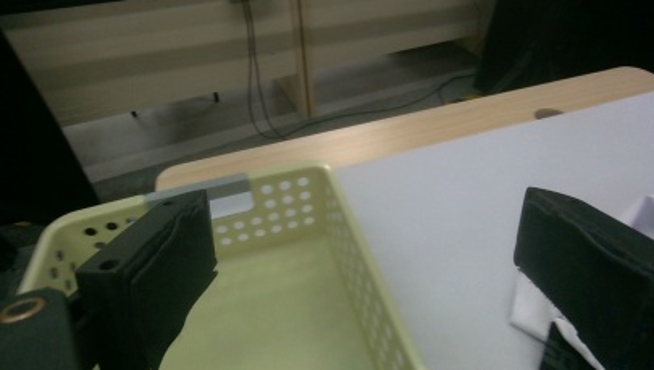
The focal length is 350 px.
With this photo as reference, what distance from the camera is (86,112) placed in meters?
1.256

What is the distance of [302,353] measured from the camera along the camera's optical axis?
10.04 inches

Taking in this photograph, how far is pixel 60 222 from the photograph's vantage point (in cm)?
25.0

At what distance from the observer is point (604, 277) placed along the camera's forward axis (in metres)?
0.067

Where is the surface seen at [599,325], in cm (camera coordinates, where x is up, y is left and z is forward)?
(-2.8, -5.5, 6.9)

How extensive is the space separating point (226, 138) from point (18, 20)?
77.3cm

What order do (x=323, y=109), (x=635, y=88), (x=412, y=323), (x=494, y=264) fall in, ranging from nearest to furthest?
(x=412, y=323) → (x=494, y=264) → (x=635, y=88) → (x=323, y=109)

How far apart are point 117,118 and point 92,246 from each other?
1759mm

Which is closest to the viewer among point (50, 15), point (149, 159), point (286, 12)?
point (50, 15)

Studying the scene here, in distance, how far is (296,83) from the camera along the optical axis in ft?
5.232

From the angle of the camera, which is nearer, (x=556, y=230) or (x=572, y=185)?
(x=556, y=230)

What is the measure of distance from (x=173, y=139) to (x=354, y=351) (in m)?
1.559

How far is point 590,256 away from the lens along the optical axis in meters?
0.071

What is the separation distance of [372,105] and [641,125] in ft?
4.433

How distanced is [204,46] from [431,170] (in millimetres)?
1156

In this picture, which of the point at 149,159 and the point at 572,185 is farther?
the point at 149,159

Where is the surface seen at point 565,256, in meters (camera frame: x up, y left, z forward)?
(-0.016, -0.053, 0.077)

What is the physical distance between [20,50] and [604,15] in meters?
1.939

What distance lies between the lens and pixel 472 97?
1.780 m

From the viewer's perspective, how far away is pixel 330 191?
27.3 cm

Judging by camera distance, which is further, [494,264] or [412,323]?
[494,264]

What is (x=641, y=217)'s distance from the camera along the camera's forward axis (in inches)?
9.89

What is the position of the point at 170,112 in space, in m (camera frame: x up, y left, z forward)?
(0.369, 0.792, 1.763)
